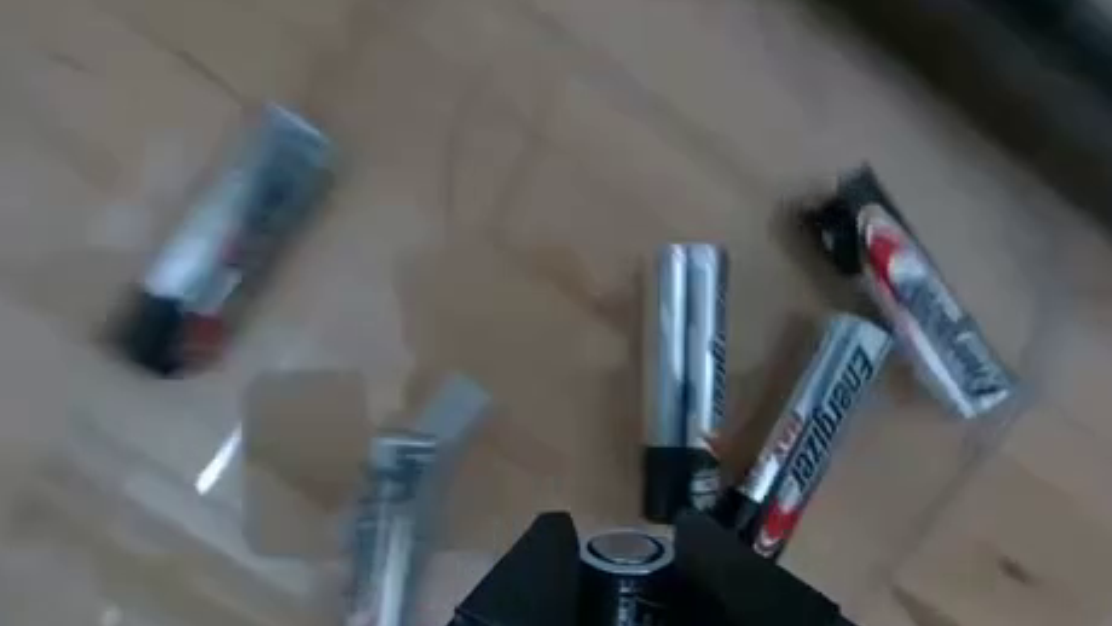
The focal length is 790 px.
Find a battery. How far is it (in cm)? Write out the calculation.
Pixel: (267, 189)
Edges: (145, 368), (308, 123)
Size in pixels = √((308 − 145)² + (368 − 123)²) = 294 px
Actual size ≈ 5.2 cm
Distance from the camera = focal length × actual size / size in pixels = 790 × 5.2 / 294 = 14.0 cm
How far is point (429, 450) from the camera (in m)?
0.148
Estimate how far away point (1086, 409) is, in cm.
16.3
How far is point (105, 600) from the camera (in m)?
0.156
